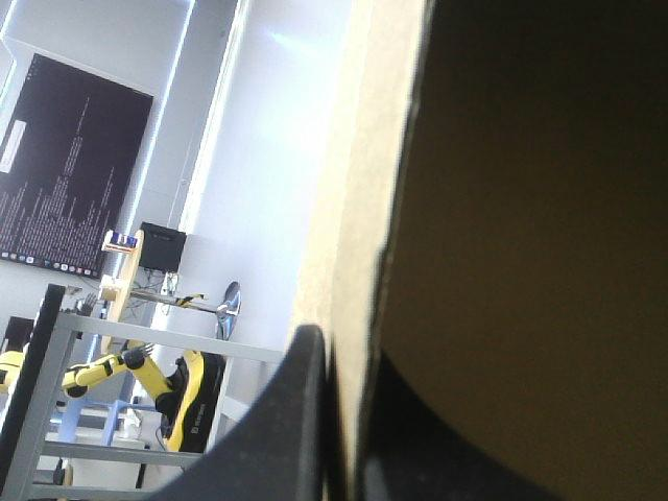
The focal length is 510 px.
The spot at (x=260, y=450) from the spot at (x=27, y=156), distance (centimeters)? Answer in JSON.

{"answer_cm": 446.2}

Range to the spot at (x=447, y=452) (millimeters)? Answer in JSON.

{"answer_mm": 68}

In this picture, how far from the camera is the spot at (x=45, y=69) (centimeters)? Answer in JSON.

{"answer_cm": 399.1}

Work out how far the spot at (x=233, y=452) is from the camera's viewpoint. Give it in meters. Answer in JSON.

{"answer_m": 0.069}

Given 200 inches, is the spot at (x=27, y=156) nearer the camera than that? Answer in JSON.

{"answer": true}

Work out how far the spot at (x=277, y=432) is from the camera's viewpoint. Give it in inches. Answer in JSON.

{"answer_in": 2.9}

